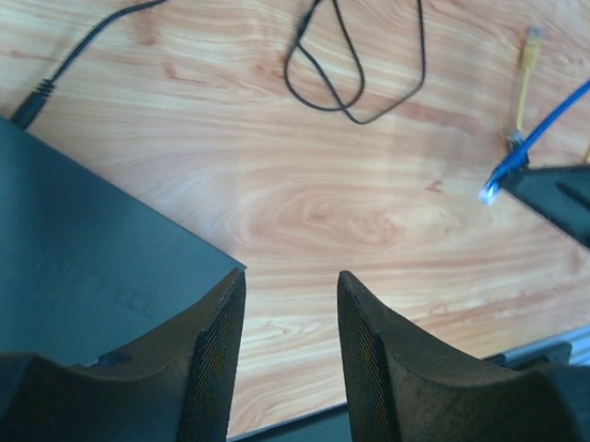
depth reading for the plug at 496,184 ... 301 millimeters
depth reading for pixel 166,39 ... 238 millimeters
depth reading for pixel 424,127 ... 372 millimeters
